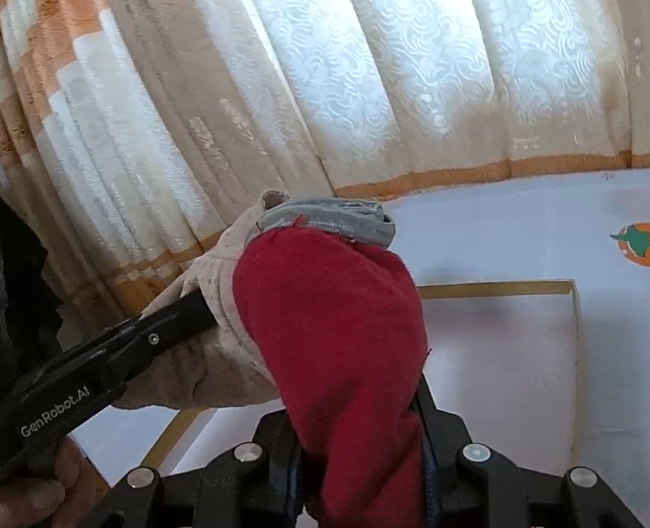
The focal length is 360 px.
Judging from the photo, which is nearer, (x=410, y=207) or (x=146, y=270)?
(x=410, y=207)

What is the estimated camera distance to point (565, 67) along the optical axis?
1.083ft

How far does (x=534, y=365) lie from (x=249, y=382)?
7.21 inches

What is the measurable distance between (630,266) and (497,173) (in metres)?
0.288

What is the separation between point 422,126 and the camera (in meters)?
0.493

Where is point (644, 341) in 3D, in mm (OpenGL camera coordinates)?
(219, -50, -172)

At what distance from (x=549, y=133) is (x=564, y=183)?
73 millimetres

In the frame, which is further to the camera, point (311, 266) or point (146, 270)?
point (146, 270)

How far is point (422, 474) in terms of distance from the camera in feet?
0.228

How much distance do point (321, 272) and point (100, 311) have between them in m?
1.701

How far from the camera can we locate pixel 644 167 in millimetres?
341

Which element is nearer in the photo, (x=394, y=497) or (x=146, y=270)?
(x=394, y=497)

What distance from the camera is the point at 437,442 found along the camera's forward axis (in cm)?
7.4

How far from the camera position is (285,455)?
0.247ft

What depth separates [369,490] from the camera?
0.218 feet

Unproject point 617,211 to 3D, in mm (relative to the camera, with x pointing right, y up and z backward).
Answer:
(321, 66, -302)

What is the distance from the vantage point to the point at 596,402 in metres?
0.162

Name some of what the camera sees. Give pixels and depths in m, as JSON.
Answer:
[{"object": "grey waistband", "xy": [342, 220], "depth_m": 0.112}, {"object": "drawer", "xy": [501, 288], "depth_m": 0.261}]
